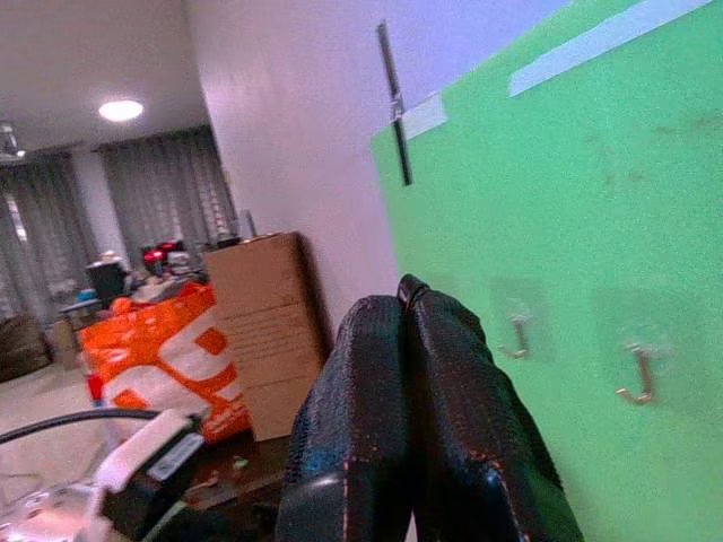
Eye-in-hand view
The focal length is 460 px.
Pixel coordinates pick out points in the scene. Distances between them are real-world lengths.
The spot at (x=365, y=308) and the spot at (x=214, y=302) sit about 92.7 centimetres from each other.
Of the pair the spot at (x=682, y=192) and the spot at (x=543, y=278), the one farther out is the spot at (x=543, y=278).
Comparing the spot at (x=367, y=400) and the spot at (x=214, y=302), the smaller distance from the camera belongs to the spot at (x=367, y=400).
